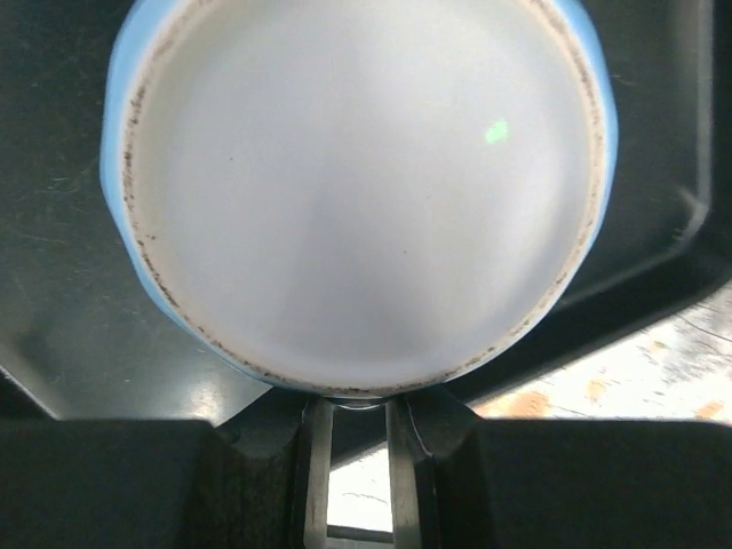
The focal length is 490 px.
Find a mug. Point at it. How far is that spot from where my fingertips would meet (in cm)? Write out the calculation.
Where the fingertips would meet: at (363, 341), depth ≈ 14.9 cm
Mug: at (359, 148), depth ≈ 6.7 cm
Ahead = object depth − fingertip depth = 6.7 − 14.9 = -8.2 cm
Right of the fingertips ≈ 0.1 cm
Down from the fingertips ≈ -3.7 cm
Total distance = √(ahead² + right² + down²) = √((-8.2)² + 0.1² + (-3.7)²) = 9.0 cm
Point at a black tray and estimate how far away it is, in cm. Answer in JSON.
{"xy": [30, 334], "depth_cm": 19.2}
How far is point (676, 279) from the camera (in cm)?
23.8
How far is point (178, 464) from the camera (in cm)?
3.2
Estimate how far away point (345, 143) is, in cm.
6.7
